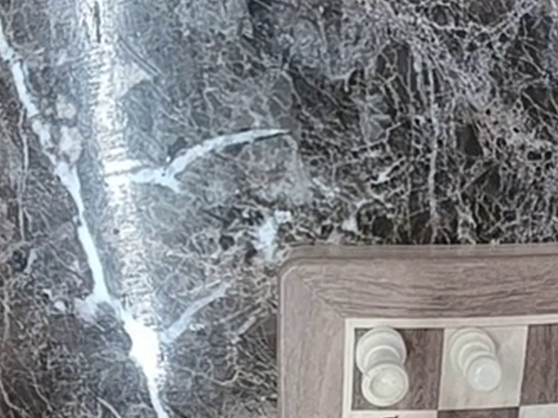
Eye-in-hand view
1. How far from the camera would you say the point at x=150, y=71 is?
The point at x=150, y=71 sits about 20.9 cm away.
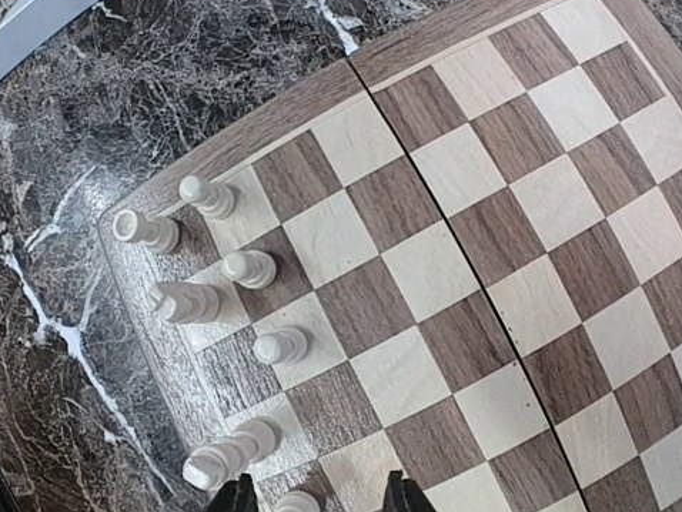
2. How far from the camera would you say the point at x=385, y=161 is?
The point at x=385, y=161 sits about 19.5 cm away.
